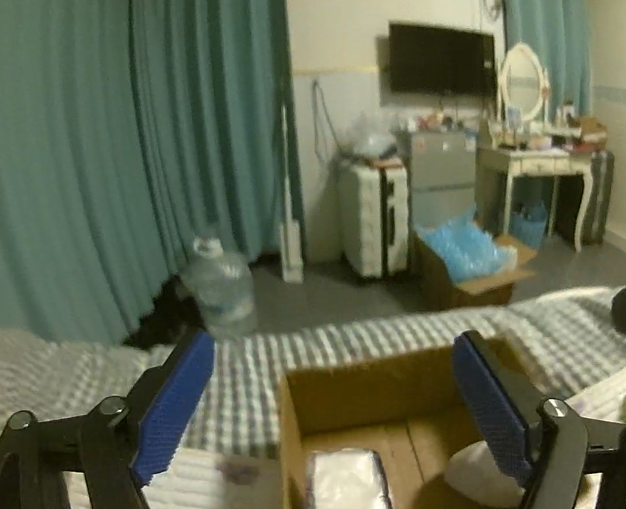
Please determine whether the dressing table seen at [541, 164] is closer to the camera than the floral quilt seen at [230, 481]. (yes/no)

No.

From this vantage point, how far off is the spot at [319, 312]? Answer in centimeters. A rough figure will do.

169 cm.

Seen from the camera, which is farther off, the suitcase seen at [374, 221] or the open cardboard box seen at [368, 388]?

The suitcase.

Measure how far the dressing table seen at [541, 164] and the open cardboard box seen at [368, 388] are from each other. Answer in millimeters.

1953 mm.

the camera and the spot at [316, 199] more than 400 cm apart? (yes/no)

No.

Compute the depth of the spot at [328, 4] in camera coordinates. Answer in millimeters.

1610 mm.

